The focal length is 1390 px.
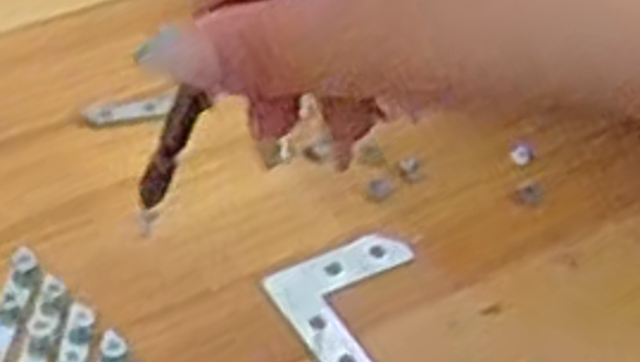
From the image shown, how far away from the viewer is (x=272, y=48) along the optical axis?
0.928ft

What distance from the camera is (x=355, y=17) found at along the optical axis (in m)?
0.273

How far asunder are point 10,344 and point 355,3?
0.145m

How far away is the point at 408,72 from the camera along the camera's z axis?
270 mm

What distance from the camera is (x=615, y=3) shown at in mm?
256

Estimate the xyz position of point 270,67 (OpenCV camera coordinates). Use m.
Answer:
(-0.010, -0.023, 0.284)

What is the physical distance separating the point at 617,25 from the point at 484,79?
0.026 meters

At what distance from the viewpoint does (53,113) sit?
41.9 centimetres

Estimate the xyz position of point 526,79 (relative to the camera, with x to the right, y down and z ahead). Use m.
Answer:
(0.038, -0.019, 0.263)

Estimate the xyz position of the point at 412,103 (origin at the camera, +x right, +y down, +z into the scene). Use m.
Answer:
(0.018, -0.015, 0.272)

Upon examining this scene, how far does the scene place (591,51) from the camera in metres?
0.258

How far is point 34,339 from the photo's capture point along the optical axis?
1.188 ft

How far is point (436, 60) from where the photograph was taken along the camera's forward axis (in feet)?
0.878

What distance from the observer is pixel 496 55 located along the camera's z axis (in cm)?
26.4
